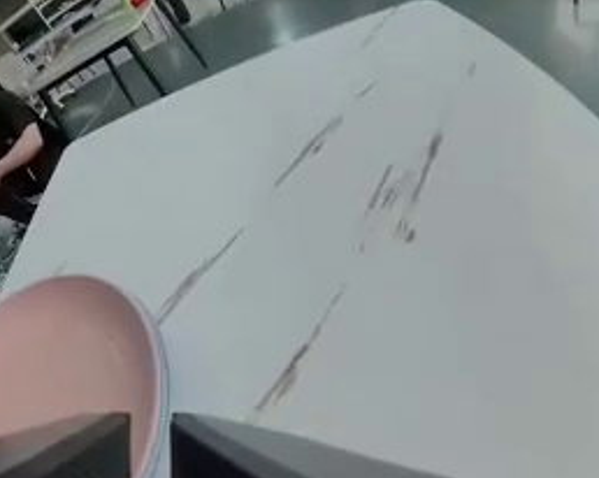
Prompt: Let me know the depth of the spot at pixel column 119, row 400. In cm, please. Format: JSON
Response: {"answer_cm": 23}

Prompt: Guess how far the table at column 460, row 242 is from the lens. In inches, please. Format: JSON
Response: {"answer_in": 11}

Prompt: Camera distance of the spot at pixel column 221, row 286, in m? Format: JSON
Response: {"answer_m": 0.29}

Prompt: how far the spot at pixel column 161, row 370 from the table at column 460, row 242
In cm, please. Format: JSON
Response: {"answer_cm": 23}

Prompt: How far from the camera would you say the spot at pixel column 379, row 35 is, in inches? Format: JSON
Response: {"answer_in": 19}

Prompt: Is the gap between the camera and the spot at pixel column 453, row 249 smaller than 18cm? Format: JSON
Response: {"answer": false}

